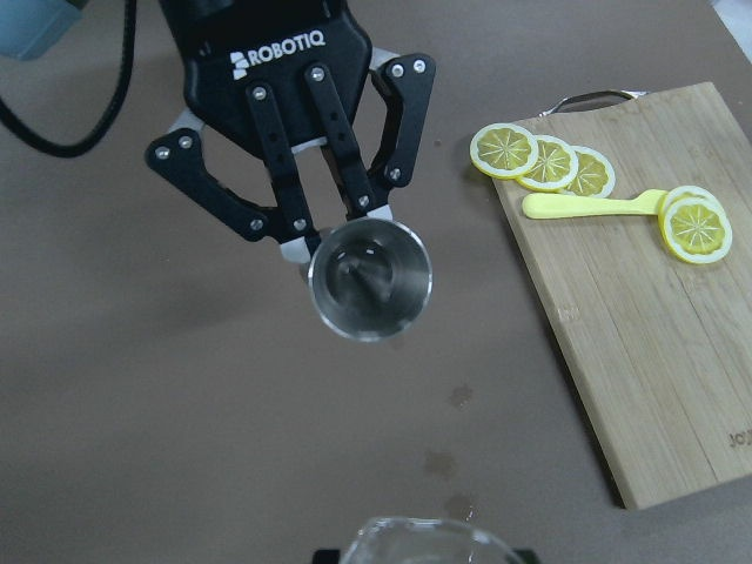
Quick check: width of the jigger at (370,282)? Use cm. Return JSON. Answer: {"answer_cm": 5.1}
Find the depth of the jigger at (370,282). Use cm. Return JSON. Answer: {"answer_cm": 24.1}
